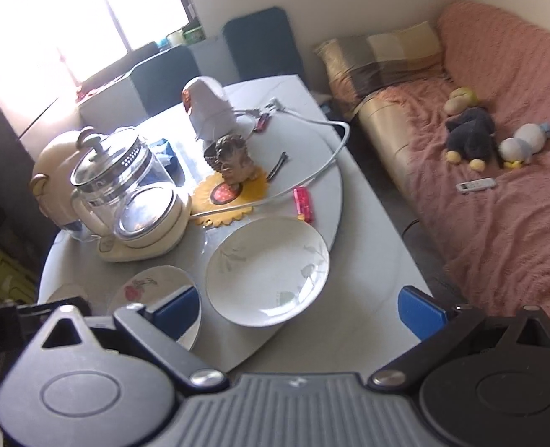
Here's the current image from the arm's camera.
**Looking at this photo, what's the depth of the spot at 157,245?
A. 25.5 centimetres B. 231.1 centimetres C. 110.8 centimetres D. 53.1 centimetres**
D

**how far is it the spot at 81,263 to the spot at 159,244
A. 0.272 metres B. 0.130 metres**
A

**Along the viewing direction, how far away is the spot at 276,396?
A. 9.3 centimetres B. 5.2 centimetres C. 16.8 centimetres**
B

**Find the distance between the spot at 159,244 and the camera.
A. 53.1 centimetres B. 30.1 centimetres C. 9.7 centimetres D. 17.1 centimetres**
A

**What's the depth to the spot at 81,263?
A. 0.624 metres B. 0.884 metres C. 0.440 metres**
A

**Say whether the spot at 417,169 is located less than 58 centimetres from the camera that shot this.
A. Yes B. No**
B

